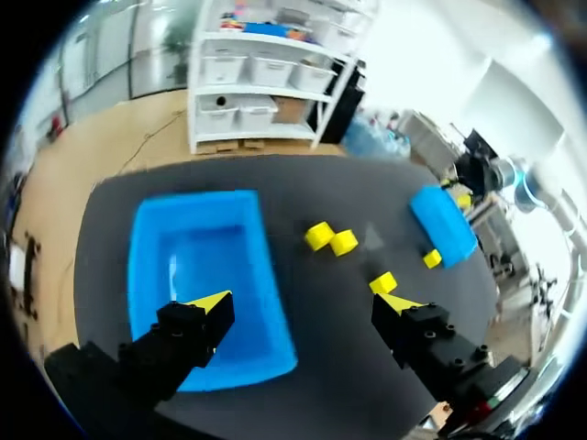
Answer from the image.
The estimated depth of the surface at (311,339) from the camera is 237 millimeters.
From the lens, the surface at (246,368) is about 177 millimeters away.
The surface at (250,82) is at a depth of 1070 millimeters.
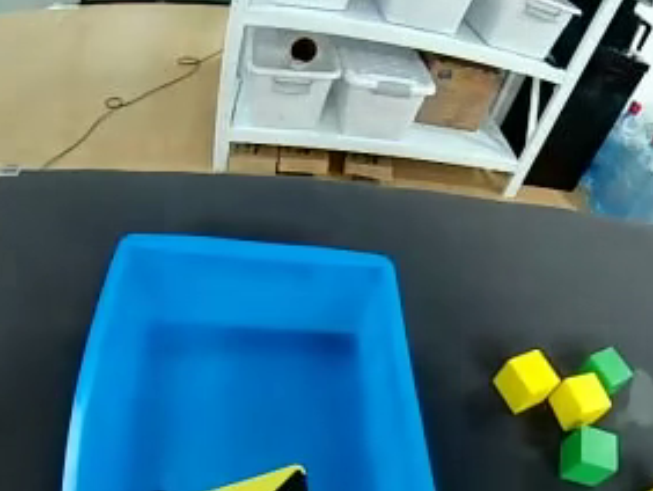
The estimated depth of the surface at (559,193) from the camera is 1888 millimeters.
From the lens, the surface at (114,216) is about 378 millimeters away.
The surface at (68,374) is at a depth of 281 millimeters.
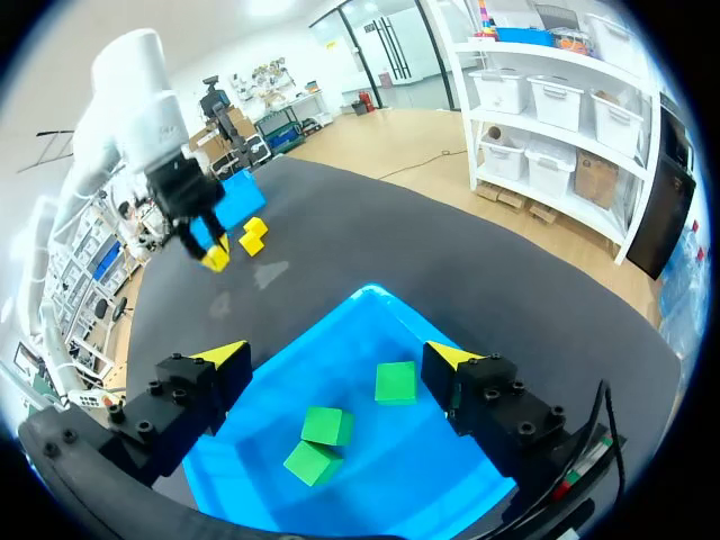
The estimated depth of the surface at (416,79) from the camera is 2643 millimeters.
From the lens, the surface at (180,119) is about 202 millimeters away.
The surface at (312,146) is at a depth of 3168 millimeters.
